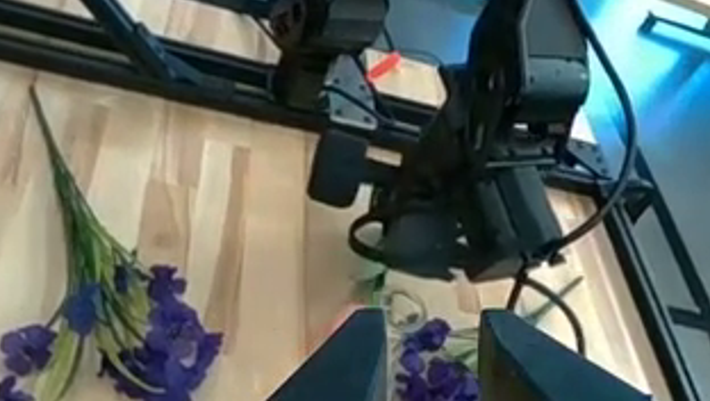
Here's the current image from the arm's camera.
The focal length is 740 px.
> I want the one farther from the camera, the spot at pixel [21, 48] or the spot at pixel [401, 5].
Farther: the spot at pixel [401, 5]
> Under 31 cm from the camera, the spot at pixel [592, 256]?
no
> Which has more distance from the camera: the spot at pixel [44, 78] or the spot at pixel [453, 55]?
That's the spot at pixel [453, 55].
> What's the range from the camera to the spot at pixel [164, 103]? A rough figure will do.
I'd estimate 72 cm.
